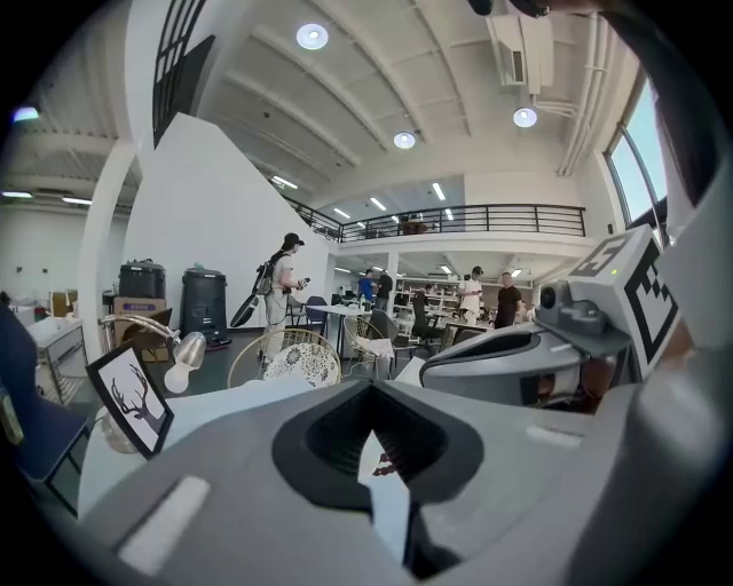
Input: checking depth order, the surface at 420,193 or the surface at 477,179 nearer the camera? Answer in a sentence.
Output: The surface at 477,179 is nearer.
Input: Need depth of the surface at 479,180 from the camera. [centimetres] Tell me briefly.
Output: Looks like 340 cm.
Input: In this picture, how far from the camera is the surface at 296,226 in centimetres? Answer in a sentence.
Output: Its depth is about 331 cm.
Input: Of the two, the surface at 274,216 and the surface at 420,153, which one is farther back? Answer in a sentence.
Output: The surface at 420,153 is deeper.
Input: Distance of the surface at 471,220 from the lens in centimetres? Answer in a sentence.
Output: The camera is 361 cm from the surface at 471,220.
